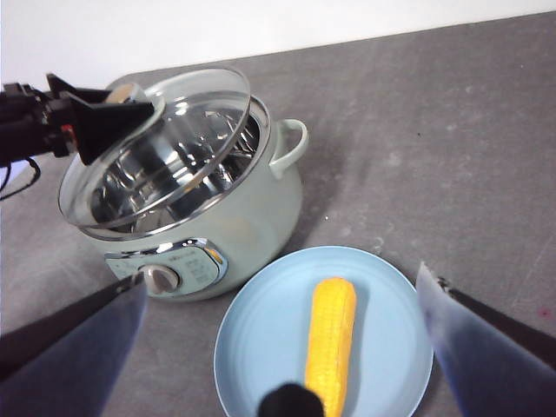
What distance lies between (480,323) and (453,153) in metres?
0.428

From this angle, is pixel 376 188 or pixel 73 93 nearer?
pixel 73 93

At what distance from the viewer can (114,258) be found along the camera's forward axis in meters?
0.379

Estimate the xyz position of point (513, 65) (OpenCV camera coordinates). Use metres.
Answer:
(0.325, -0.201, 0.558)

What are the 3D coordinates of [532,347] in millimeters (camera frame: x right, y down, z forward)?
(54, 31, 86)

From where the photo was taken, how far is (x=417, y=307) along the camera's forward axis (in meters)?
0.354

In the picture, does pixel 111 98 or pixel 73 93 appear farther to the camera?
pixel 111 98

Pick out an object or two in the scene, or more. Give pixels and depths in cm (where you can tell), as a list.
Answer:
- plate (252,347): 38.8 cm
- steamer (188,204)
- lid (156,148): 50.7 cm

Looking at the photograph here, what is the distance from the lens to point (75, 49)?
3.199ft

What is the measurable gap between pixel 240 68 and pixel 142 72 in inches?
12.04

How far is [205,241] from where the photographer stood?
36.7cm

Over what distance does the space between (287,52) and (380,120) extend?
342 millimetres

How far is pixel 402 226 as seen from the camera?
43.7 centimetres

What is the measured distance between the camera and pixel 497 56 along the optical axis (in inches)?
22.97

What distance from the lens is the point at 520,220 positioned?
39.5 centimetres

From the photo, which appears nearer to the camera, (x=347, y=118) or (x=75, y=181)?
(x=75, y=181)

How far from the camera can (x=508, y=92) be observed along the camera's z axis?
0.524 m

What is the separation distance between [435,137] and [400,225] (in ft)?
0.488
